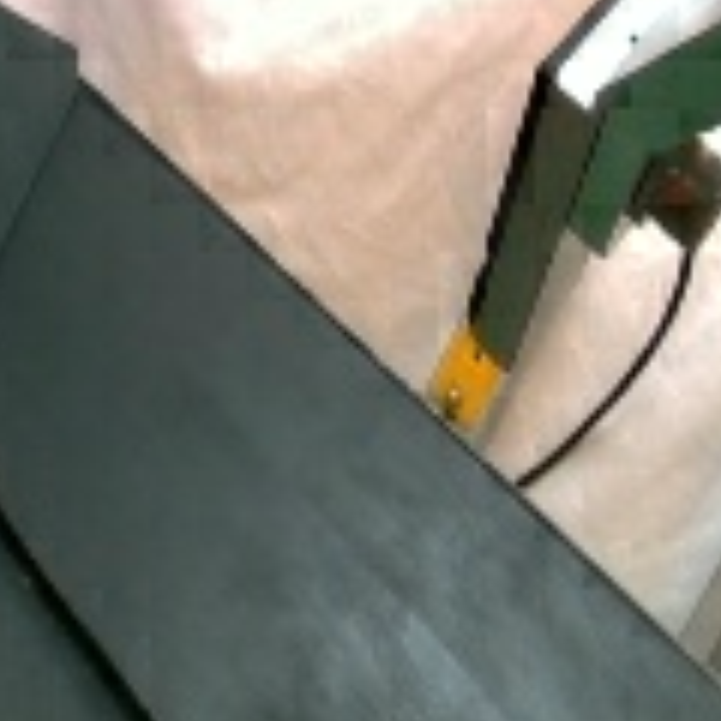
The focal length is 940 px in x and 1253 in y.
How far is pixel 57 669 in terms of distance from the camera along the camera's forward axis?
0.43m

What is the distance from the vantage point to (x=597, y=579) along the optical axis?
19.70 inches

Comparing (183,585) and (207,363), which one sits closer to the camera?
(183,585)

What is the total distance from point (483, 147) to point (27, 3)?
0.42 meters

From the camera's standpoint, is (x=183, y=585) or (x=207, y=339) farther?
(x=207, y=339)

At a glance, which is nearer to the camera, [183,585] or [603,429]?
[183,585]

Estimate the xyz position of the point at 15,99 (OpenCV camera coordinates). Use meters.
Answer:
(-0.223, -0.126, 0.578)

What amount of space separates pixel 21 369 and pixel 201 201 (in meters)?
0.14

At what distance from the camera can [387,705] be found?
452mm

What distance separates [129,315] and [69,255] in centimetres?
5.4

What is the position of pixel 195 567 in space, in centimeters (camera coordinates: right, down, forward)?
(-8.3, 7.8, 47.2)

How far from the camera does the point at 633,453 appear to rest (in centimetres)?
59.1

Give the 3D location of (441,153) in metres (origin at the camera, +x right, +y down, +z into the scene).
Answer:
(0.052, -0.103, 0.628)

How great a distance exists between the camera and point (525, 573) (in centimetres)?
49.6

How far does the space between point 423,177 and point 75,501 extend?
284 millimetres

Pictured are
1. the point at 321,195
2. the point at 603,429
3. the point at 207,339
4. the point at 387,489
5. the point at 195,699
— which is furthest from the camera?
the point at 321,195

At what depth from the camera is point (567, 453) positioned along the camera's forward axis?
604 mm

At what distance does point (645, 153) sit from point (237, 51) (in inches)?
23.49

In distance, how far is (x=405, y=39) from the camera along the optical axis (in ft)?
2.08

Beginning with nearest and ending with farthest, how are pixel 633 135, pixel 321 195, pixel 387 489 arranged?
pixel 633 135, pixel 387 489, pixel 321 195

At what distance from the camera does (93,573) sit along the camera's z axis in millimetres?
464

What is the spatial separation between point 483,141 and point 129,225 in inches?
9.12

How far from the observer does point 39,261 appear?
55.6 centimetres
